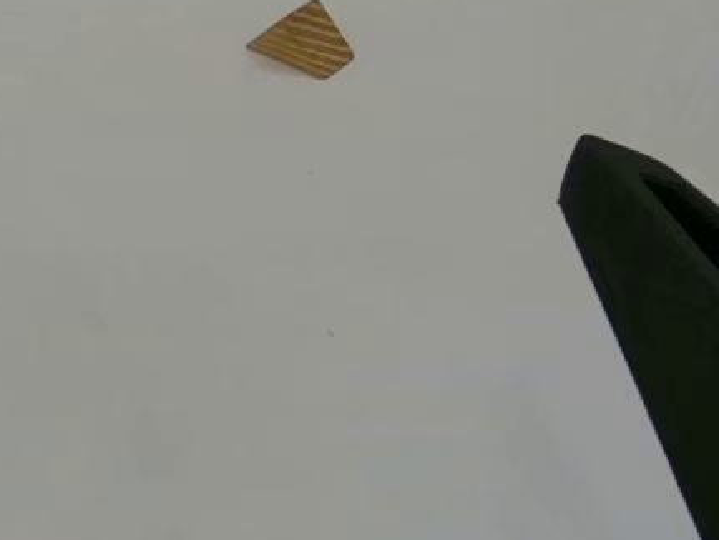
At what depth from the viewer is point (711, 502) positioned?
0.348ft

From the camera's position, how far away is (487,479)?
34.9 cm

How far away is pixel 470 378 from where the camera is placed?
0.38 meters

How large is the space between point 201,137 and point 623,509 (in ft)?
0.75

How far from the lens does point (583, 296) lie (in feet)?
1.34

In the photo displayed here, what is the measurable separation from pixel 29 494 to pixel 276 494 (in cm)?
7.8

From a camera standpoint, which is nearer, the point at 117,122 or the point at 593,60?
the point at 117,122

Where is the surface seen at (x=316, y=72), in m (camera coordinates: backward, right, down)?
(-0.507, -0.022, -0.092)

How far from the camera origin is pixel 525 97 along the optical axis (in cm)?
49.9

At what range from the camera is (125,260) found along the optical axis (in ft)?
1.35

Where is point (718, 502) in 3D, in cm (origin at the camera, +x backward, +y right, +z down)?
(-10.5, 3.0, 2.0)

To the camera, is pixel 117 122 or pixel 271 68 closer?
pixel 117 122

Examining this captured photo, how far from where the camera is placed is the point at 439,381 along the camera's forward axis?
1.234 ft

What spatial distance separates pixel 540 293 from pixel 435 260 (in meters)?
0.04

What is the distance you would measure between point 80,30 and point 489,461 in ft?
1.02

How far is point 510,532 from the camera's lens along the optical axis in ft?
1.10

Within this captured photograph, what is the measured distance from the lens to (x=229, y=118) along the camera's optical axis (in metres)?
0.48

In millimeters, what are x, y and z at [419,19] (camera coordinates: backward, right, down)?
(-546, 27, -124)

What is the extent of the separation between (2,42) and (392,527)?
0.33 m

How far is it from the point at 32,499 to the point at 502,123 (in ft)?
0.86
